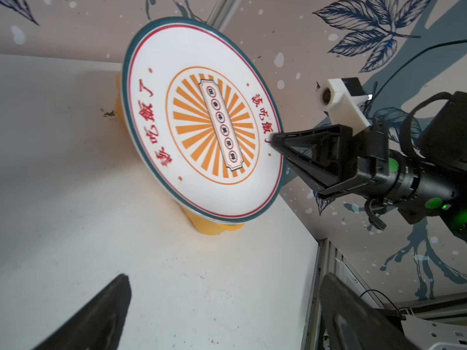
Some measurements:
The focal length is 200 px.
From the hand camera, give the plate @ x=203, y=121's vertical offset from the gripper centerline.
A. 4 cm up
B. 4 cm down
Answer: A
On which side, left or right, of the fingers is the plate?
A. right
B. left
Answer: B
